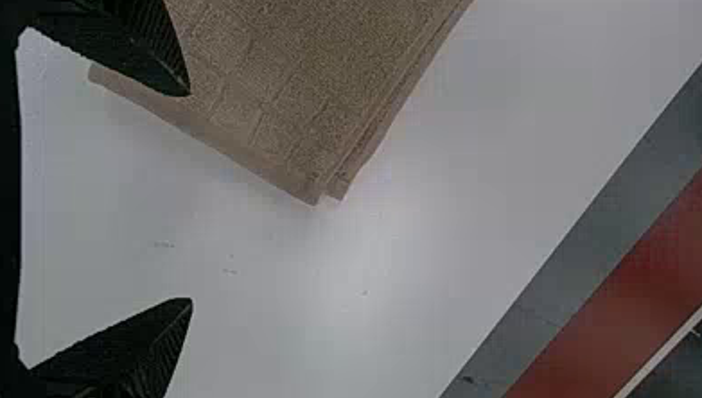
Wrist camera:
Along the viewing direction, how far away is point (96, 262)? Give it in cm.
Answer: 25.3 cm
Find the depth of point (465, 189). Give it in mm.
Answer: 315 mm
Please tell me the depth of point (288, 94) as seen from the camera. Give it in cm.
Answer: 23.4 cm
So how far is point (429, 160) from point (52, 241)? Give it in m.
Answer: 0.258 m
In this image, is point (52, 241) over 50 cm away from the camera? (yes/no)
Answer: No
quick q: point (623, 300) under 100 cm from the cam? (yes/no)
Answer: No
